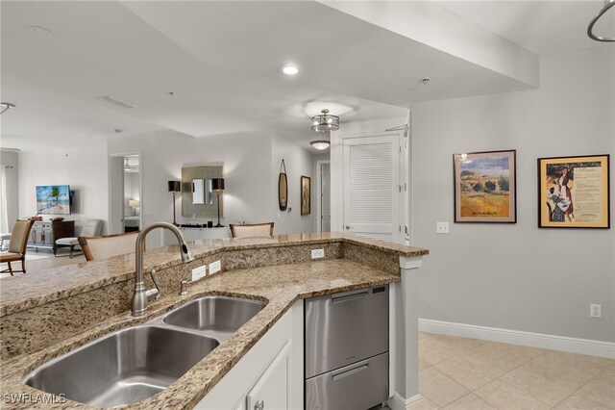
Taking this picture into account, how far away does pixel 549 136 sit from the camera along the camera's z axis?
264cm

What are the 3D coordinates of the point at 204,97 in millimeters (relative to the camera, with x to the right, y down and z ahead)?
(-1237, -1284, 3586)

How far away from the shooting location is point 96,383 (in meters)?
1.00

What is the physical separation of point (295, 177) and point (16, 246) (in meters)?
4.87

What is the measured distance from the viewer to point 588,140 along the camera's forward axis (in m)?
2.53

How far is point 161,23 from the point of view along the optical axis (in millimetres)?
1729

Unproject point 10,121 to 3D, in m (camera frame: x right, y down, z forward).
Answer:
(-4.97, -1.39, 5.00)

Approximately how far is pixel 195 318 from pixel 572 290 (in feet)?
10.1

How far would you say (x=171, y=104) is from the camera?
12.5ft

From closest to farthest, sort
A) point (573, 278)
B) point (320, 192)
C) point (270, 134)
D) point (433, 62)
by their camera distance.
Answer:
point (433, 62) < point (573, 278) < point (270, 134) < point (320, 192)

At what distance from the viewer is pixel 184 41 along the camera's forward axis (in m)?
1.91

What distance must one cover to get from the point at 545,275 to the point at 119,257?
3.33 m

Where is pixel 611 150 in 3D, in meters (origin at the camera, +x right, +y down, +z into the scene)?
(2.50, -0.45, 2.46)

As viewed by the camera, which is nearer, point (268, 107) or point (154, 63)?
point (154, 63)

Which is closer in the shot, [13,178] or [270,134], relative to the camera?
[270,134]

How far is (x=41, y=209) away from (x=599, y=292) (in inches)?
424

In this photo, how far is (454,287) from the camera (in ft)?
9.67

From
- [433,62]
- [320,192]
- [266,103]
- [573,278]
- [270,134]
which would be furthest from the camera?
[320,192]

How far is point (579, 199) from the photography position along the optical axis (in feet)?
8.33

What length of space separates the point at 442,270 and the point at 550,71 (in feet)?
6.67

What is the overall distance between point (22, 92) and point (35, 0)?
2768mm

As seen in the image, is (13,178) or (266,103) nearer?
(266,103)

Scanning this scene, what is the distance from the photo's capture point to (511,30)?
230cm
